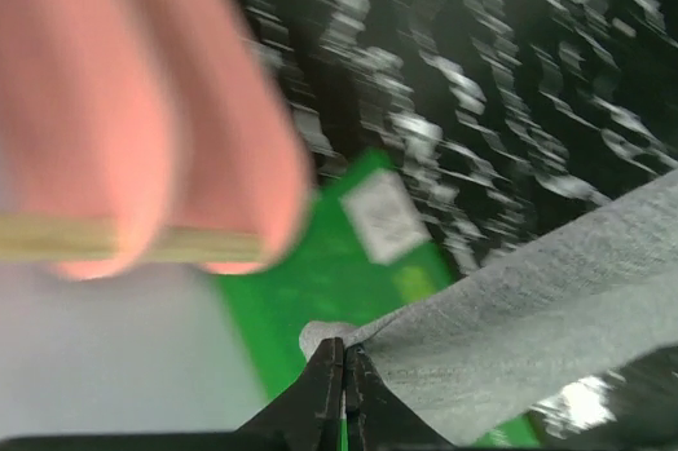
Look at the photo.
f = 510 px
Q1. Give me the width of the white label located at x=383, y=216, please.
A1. 57 mm

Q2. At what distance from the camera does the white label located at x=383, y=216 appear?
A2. 450 mm

